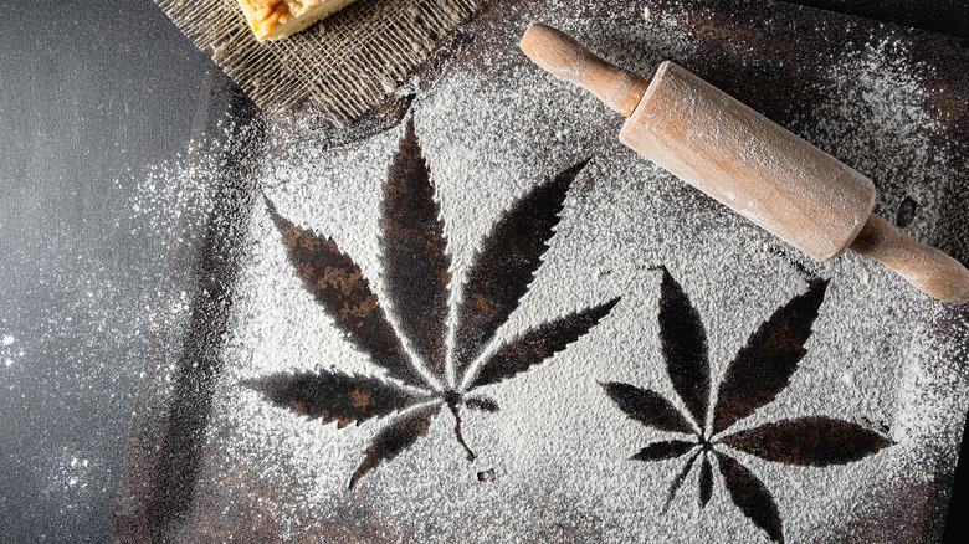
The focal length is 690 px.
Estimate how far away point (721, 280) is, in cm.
53.5
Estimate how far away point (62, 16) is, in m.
0.597
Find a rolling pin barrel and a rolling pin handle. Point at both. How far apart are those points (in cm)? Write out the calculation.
Rolling pin barrel: pixel (748, 163), depth ≈ 46.8 cm
Rolling pin handle: pixel (583, 67), depth ≈ 47.7 cm
Gap in the image plane ≈ 12.9 cm
Depth gap = 47.7 − 46.8 = 0.9 cm
Total distance = √(gap in the image plane² + depth gap²) = √(12.9² + 0.9²) = 12.9 cm
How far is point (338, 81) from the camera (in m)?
0.548
